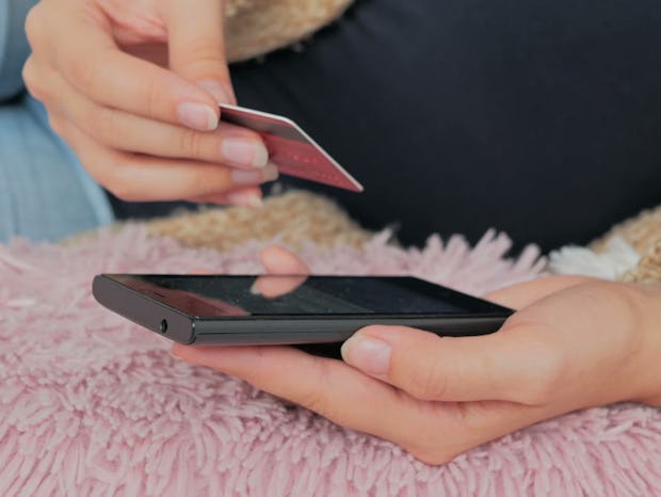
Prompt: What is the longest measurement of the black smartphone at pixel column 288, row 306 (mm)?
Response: 124 mm

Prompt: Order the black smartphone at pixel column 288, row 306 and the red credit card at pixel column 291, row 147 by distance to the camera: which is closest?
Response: the black smartphone

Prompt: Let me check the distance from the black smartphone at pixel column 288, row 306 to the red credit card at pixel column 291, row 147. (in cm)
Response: 8.5 cm

